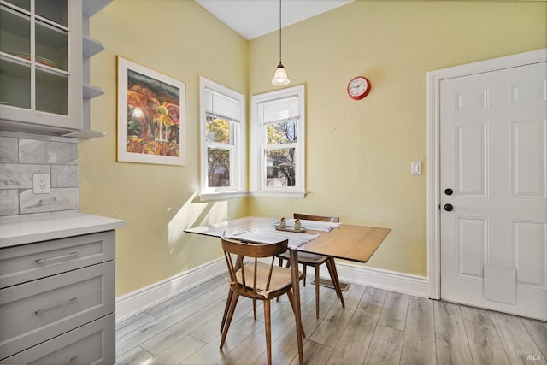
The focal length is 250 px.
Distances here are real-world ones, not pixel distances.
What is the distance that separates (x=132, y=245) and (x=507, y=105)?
338 centimetres

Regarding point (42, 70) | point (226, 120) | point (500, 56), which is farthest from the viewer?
point (226, 120)

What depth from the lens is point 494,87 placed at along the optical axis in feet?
7.09

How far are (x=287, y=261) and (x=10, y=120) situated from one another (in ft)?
7.33

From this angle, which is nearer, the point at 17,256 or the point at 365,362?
the point at 17,256

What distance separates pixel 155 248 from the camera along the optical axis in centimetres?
232

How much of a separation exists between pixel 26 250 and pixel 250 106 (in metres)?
2.83

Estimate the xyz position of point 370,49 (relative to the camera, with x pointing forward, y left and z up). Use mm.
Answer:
(2672, -1031, 1418)

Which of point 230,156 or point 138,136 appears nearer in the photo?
point 138,136

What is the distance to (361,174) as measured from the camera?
2732 millimetres

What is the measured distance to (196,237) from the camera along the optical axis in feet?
8.93

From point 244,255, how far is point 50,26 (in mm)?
1695

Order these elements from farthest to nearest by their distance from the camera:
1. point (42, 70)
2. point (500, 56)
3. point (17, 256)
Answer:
1. point (500, 56)
2. point (42, 70)
3. point (17, 256)

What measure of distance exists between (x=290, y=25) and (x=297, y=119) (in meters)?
1.17

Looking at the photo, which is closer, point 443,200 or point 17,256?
point 17,256

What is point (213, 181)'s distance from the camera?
9.93 feet

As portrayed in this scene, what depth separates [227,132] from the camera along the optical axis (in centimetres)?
324

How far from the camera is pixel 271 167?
3.42 meters

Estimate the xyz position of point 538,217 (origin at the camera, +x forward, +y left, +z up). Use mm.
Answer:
(2035, -2149, -284)

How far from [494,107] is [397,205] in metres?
1.16

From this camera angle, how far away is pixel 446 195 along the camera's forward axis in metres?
2.37

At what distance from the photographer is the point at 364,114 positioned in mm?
2707

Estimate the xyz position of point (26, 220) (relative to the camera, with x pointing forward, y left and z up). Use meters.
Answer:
(1.51, 1.48, -0.23)
